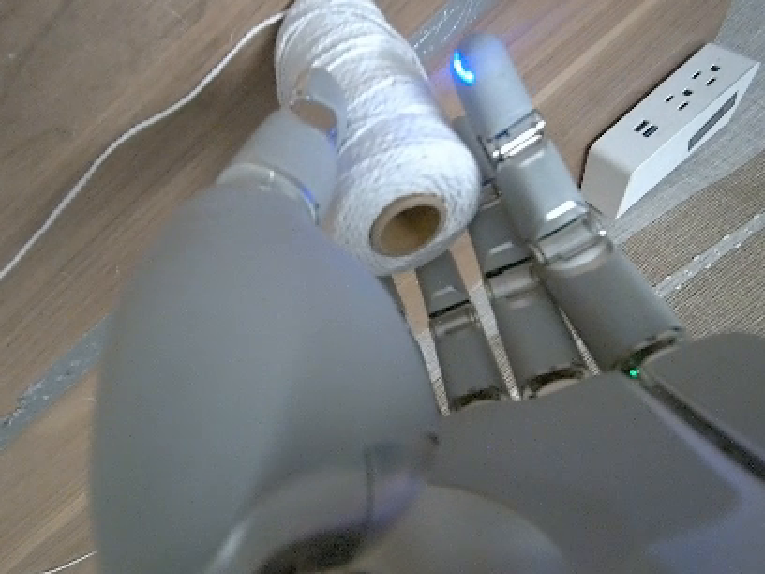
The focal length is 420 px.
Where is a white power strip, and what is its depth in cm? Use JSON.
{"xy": [679, 115], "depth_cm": 34.4}
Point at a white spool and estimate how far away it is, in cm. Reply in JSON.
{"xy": [420, 177], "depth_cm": 11.5}
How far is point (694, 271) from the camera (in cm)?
34.8
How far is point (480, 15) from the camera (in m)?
0.219
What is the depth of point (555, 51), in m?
0.271
